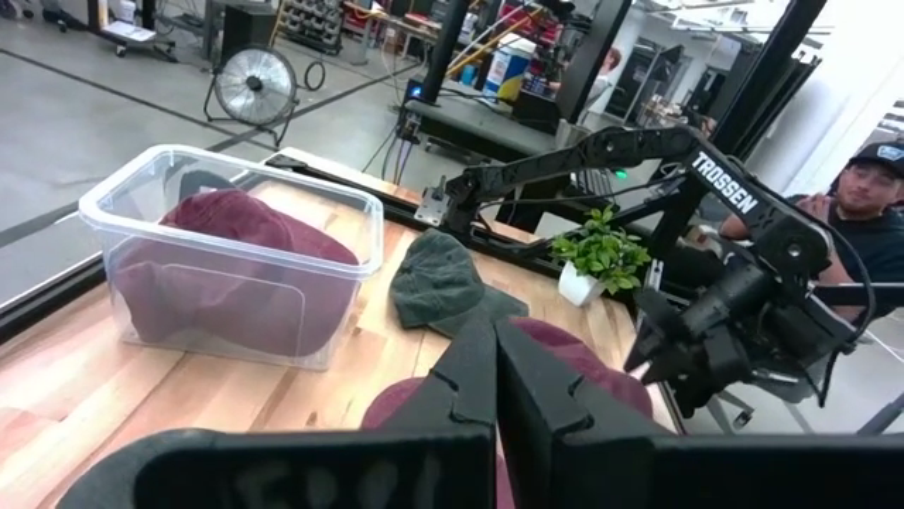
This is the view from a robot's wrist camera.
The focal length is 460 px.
The maroon hat at (271,306) sideways from the fingers: how far? Answer in cm. No need to be exact. Format: JSON Positive means left. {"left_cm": 18}
Teleop check — nudging the hand 50cm forward, would it still be short of the maroon hat at (271,306)? Format: JSON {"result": false}
